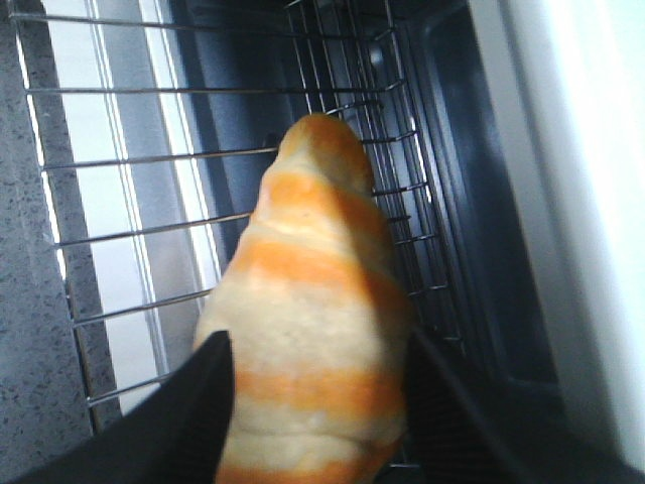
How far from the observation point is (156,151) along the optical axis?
204 mm

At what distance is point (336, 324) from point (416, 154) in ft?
0.630

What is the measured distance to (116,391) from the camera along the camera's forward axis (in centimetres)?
18.2

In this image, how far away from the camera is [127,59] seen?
205mm

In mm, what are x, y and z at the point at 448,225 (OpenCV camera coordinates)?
(78, -4, 316)

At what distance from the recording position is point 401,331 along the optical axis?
15.4 centimetres

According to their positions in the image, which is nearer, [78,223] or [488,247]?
[78,223]

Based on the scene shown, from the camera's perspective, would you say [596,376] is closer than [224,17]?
Yes

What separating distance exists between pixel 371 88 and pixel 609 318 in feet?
0.743

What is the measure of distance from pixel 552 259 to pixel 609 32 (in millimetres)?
41

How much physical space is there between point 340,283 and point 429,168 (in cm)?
18.8

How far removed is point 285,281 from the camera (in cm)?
14.9

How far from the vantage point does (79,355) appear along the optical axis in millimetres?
209

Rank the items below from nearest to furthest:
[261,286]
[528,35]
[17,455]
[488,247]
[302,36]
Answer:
[528,35] < [261,286] < [17,455] < [302,36] < [488,247]

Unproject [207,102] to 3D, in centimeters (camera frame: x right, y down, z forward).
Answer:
(-5.6, -6.0, 23.1)

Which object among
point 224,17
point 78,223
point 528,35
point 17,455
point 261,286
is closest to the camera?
point 528,35

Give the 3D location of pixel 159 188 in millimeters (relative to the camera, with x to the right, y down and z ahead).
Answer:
(-68, -18, 202)

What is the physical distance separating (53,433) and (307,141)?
0.505 ft

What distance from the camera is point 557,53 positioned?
8.2cm

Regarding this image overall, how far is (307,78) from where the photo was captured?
272 mm

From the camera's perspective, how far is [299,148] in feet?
0.585

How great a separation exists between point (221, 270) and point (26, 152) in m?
0.096

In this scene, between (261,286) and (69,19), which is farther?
(69,19)
